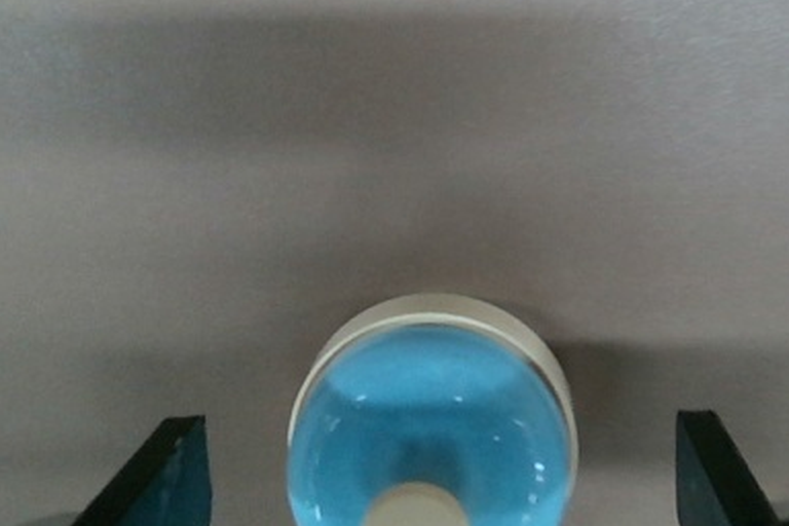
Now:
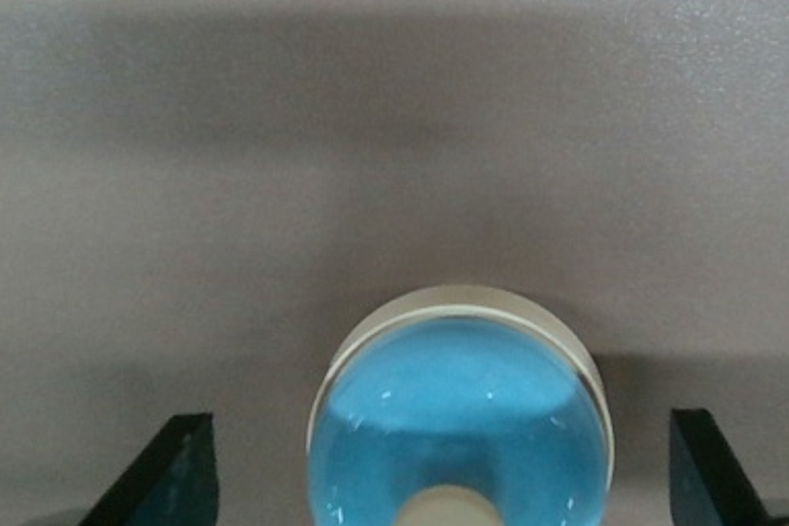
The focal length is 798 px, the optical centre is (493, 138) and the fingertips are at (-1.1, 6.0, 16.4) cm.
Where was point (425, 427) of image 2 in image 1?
[396, 428]
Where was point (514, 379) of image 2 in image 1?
[482, 383]
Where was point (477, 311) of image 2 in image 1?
[450, 317]
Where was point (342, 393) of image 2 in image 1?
[319, 397]
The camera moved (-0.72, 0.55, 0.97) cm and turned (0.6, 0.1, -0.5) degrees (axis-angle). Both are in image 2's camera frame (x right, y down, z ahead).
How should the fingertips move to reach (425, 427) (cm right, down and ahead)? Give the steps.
Match in image 1: (396, 428)
Lens distortion: small
With the camera's turn undone = (396, 428) rotated by (-0.6, -0.1, 0.5) degrees = (392, 437)
Disparity in x = 392 - 425 = -33 px
Pixels from centre = 392 - 493 = -101 px
Depth = (focal length * move right - pixels from centre * move ahead) / disparity = (798 * (-0.72) - (-101) * 0.97) / (-33) = (-574.56 - (-97.97)) / (-33) = -476.59 / (-33) = 14.4 cm
Right of the camera = (x - centre x) * depth / focal length = (425 - 493) * 14.4 / 798 = -1.2 cm
Down from the camera = (y - centre y) * depth / focal length = (427 - 138) * 14.4 / 798 = 5.2 cm
Offset = (right, down, depth) - fingertips = (-1.2, 5.2, 14.4) - (-1.1, 6.0, 16.4) = (-0.1, -0.8, -2.0) cm
Between the fingers? yes
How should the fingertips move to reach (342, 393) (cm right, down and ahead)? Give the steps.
Match in image 1: (319, 397)
Lens distortion: small
With the camera's turn undone = (319, 397) rotated by (-0.6, -0.1, 0.5) degrees = (315, 405)
Disparity in x = 315 - 342 = -27 px
Pixels from centre = 315 - 493 = -178 px
Depth = (focal length * move right - pixels from centre * move ahead) / disparity = (798 * (-0.72) - (-178) * 0.97) / (-27) = (-574.56 - (-172.66)) / (-27) = -401.9 / (-27) = 14.9 cm
Right of the camera = (x - centre x) * depth / focal length = (342 - 493) * 14.9 / 798 = -2.8 cm
Down from the camera = (y - centre y) * depth / focal length = (393 - 138) * 14.9 / 798 = 4.8 cm
Offset = (right, down, depth) - fingertips = (-2.8, 4.8, 14.9) - (-1.1, 6.0, 16.4) = (-1.7, -1.2, -1.5) cm
Between the fingers? maybe
